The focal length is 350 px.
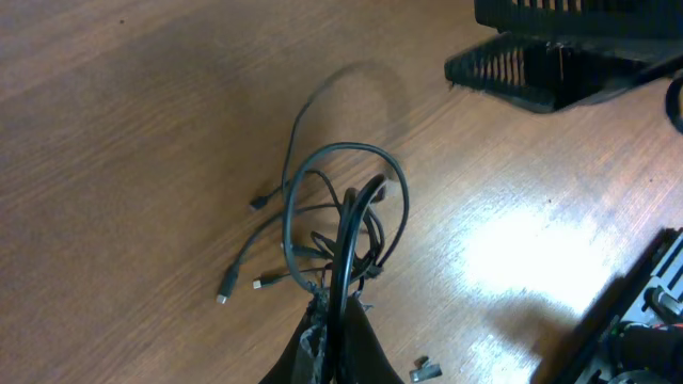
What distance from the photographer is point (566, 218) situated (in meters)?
0.447

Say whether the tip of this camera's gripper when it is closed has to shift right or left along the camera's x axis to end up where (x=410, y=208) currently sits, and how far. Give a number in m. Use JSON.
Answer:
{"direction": "right", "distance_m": 0.080}

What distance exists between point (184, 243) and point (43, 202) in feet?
0.434

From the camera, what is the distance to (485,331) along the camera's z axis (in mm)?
391

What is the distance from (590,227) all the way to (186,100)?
1.714 feet

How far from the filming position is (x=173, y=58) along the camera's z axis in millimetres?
377

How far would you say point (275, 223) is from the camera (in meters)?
0.364

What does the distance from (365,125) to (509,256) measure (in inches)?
9.25

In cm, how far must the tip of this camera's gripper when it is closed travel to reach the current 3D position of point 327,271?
27.3

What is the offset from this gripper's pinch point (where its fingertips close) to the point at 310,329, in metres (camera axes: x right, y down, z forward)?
(-0.006, -0.005, -0.022)

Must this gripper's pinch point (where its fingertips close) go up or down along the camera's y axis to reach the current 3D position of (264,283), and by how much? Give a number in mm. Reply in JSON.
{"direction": "down", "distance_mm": 57}

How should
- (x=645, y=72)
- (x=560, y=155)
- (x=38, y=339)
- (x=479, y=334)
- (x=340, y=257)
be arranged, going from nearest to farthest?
(x=340, y=257)
(x=645, y=72)
(x=38, y=339)
(x=479, y=334)
(x=560, y=155)

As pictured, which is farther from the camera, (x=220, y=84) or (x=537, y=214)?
(x=537, y=214)

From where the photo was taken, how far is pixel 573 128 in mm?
482

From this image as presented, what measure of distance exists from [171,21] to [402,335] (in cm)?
43.0

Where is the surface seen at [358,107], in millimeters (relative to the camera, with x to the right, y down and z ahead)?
(19, -102, 414)

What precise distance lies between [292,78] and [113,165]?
0.209 meters

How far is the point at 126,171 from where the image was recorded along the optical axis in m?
0.342

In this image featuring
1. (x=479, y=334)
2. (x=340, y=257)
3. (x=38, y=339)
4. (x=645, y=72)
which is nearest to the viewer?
(x=340, y=257)

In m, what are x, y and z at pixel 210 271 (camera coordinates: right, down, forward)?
(-0.129, 0.078, 0.340)

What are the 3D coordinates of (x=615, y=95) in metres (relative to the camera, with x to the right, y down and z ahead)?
(0.161, -0.057, 0.202)

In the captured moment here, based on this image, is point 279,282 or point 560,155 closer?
point 279,282

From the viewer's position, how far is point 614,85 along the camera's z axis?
0.603 ft

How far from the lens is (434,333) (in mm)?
377

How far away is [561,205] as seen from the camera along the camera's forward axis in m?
0.450

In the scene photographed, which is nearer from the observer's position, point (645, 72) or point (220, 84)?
point (645, 72)

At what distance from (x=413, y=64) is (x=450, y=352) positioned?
347 mm
